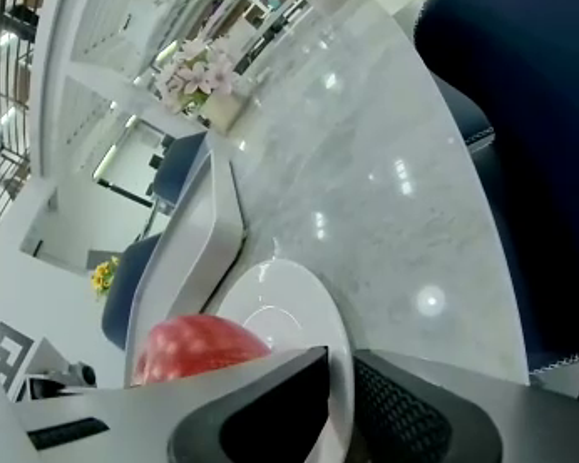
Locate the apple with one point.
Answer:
[198, 348]

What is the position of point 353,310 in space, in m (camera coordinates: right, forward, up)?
(0.031, 0.120, -0.039)

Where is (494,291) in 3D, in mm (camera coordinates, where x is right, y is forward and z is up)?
(72, 71, -22)

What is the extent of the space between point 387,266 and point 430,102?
0.103m

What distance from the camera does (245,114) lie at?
486mm

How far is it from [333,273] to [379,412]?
2.98 inches

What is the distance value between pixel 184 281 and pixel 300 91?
260mm

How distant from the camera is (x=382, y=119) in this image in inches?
6.15

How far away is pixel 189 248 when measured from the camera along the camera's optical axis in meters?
0.374

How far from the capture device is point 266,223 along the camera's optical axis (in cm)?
22.6

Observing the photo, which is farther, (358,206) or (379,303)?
(358,206)

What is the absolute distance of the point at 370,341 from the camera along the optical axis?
10.5 centimetres

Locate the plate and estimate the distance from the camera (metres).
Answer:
(278, 298), 0.154 metres

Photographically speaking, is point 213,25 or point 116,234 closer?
point 213,25

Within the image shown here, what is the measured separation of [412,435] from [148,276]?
0.571 meters

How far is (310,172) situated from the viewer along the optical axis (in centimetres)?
20.1

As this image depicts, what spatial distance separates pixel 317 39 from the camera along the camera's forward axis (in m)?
0.364

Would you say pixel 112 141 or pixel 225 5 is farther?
pixel 112 141

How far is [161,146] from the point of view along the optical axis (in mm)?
6360
